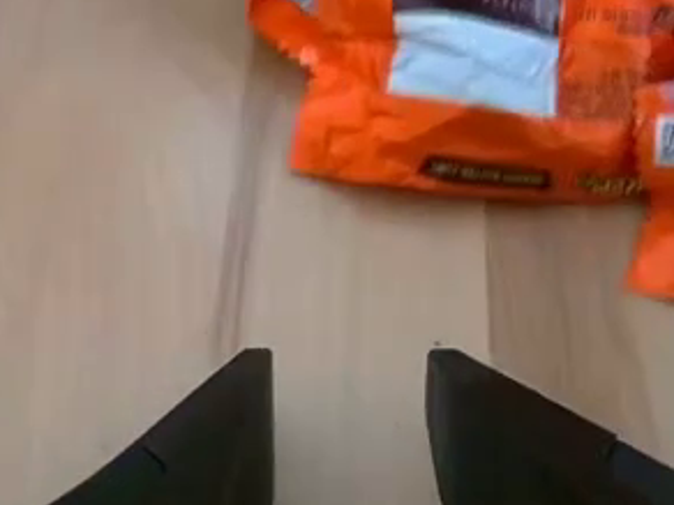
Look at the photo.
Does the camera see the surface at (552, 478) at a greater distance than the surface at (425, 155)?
no
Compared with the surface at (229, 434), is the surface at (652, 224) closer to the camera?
no
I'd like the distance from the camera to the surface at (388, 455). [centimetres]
12.0
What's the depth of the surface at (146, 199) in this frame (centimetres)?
13.9
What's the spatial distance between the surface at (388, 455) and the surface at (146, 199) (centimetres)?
6.4
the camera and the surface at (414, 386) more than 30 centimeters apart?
no
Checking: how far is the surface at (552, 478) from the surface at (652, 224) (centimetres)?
8.3
